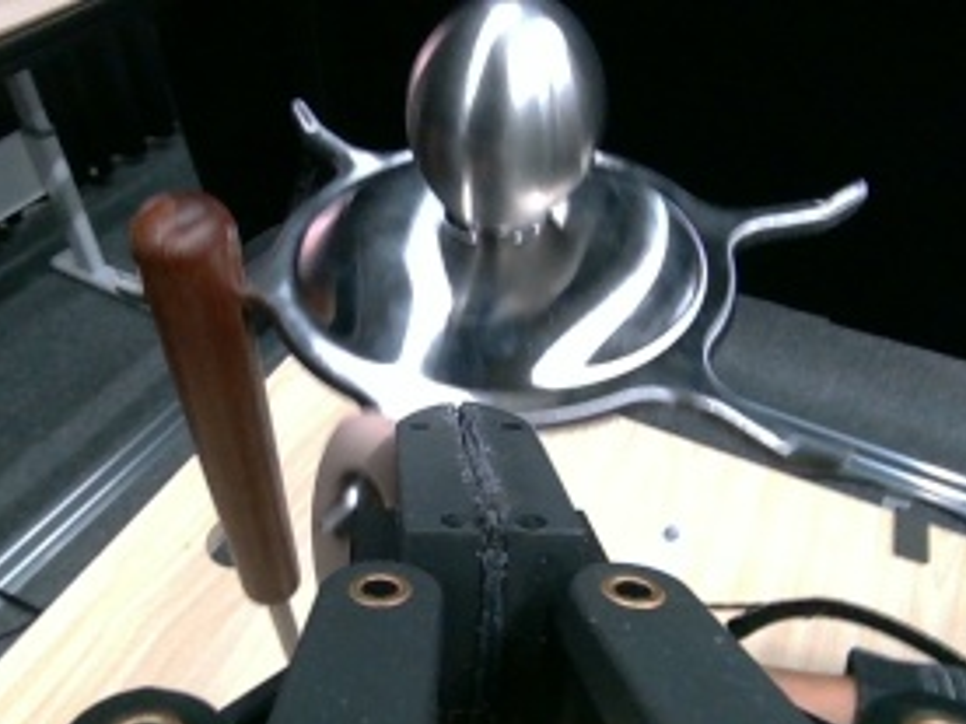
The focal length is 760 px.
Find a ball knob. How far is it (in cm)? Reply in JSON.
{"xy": [509, 75], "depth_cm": 10.8}
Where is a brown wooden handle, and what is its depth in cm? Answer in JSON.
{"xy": [239, 477], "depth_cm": 17.0}
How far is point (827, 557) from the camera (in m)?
0.535
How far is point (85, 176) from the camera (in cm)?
224.3
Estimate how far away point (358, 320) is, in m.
0.133
